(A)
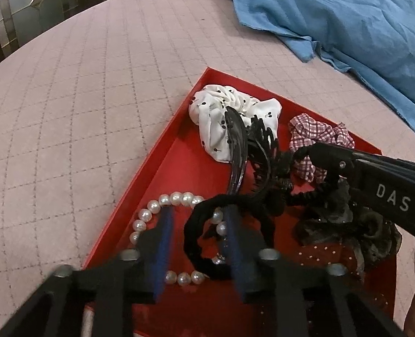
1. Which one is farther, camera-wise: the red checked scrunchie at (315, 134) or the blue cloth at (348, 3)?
the blue cloth
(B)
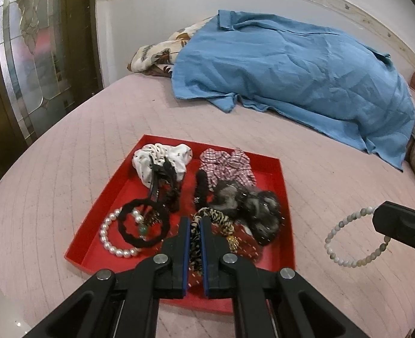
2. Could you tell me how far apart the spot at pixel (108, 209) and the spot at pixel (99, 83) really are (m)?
1.004 m
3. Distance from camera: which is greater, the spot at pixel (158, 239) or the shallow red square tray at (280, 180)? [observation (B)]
the shallow red square tray at (280, 180)
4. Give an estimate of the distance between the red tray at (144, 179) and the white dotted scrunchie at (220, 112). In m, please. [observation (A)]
0.081 m
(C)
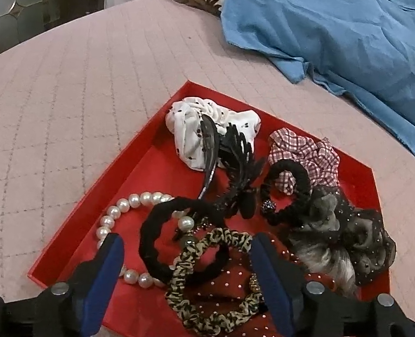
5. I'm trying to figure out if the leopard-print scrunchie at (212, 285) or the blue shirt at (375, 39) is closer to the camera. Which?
the leopard-print scrunchie
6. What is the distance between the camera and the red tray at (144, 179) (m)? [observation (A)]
0.151 m
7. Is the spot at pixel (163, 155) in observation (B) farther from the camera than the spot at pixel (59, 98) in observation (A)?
yes
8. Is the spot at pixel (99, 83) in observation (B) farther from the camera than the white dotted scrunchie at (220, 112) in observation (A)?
yes
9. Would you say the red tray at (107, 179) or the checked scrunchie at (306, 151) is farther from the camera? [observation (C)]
the checked scrunchie
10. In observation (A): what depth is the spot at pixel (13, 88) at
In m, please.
0.201 m
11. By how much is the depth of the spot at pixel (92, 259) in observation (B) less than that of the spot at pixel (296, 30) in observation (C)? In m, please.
0.287 m
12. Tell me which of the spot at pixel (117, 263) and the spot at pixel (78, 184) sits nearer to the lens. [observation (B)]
the spot at pixel (117, 263)
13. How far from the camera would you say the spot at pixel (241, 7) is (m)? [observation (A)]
0.372 m
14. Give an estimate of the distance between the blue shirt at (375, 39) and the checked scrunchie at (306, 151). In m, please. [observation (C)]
0.428 m
